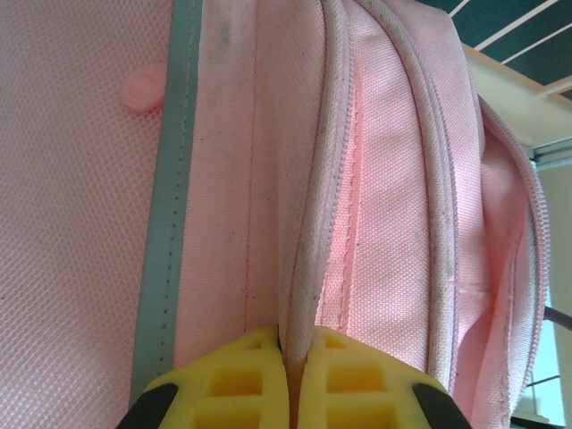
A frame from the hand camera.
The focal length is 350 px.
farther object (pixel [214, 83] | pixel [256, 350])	pixel [214, 83]
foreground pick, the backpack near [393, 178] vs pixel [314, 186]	pixel [314, 186]
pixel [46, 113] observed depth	9.9cm
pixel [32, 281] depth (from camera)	9.4cm
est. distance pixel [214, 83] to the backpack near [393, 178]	6.0cm
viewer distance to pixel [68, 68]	10.0cm
